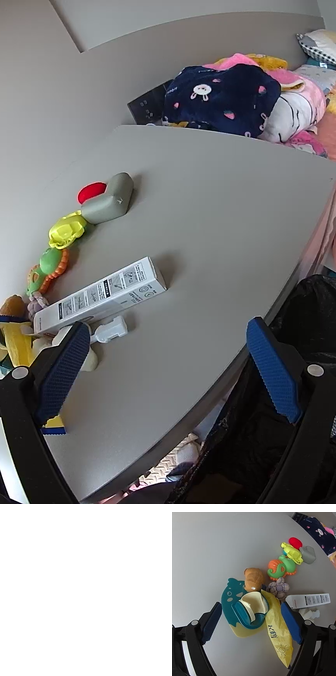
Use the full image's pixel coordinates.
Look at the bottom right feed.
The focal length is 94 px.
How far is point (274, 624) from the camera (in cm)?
12.4
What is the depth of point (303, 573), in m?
0.220
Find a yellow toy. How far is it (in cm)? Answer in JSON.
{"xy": [292, 552], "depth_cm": 20.3}
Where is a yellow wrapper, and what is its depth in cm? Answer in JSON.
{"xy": [280, 630], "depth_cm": 11.8}
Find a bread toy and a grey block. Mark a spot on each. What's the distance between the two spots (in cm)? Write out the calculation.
Bread toy: pixel (254, 578), depth ≈ 14.3 cm
Grey block: pixel (309, 555), depth ≈ 21.8 cm
Gap in the image plane ≈ 17.0 cm
Depth gap = 21.8 − 14.3 = 7.5 cm
Distance = √(gap in the image plane² + depth gap²) = √(17.0² + 7.5²) = 18.6 cm
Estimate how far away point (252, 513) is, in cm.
30.1
